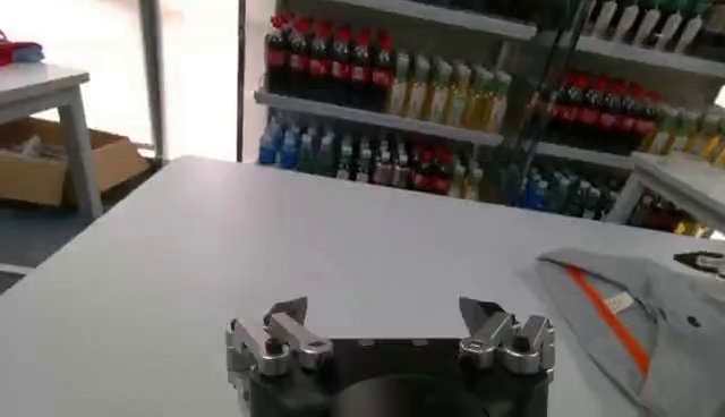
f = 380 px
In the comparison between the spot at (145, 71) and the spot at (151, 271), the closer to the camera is the spot at (151, 271).
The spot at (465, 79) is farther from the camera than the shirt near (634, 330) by 3.0 ft.
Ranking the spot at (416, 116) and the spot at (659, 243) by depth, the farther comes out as the spot at (416, 116).
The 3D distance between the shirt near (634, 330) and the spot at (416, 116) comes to 3.5 ft.
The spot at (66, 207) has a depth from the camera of 5.6 ft.
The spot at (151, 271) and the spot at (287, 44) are 3.5 ft apart.
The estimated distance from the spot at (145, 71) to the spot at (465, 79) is 5.2 ft.
